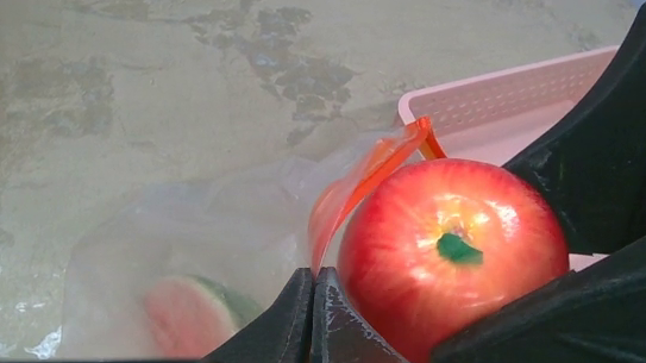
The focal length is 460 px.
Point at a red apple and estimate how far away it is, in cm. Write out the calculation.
Location: (452, 237)
Opposite edges: (394, 172), (489, 312)
Size in pixels = sqrt((489 - 394)^2 + (312 - 172)^2) = 169 px
Actual size ≈ 5.2 cm
Distance = focal length * actual size / size in pixels = 460 * 5.2 / 169 = 14.2 cm
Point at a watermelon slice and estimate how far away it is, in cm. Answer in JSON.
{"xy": [196, 313], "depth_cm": 32.9}
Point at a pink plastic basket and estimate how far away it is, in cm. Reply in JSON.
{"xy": [487, 117], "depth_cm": 46.6}
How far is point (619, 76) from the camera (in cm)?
16.5
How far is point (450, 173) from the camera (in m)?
0.14
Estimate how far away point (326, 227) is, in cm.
14.5
